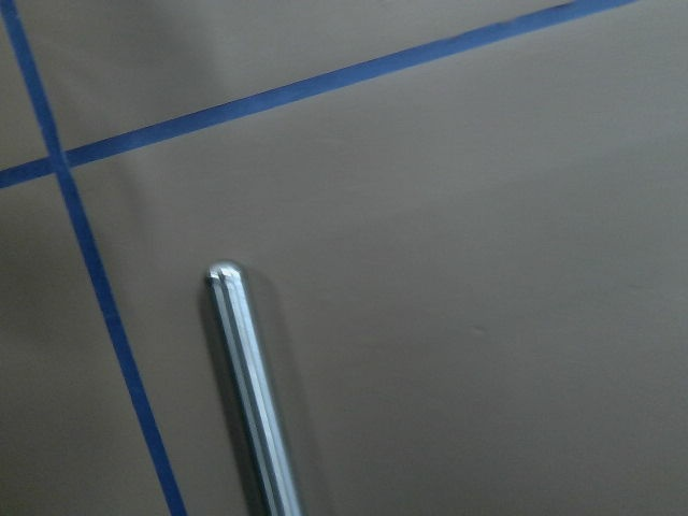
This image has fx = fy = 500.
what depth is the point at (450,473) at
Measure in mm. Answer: 301
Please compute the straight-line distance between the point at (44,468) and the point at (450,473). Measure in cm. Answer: 24.9
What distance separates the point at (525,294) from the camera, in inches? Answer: 11.4
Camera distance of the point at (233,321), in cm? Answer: 27.8
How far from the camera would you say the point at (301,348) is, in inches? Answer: 11.6
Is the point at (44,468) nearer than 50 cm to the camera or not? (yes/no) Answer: Yes
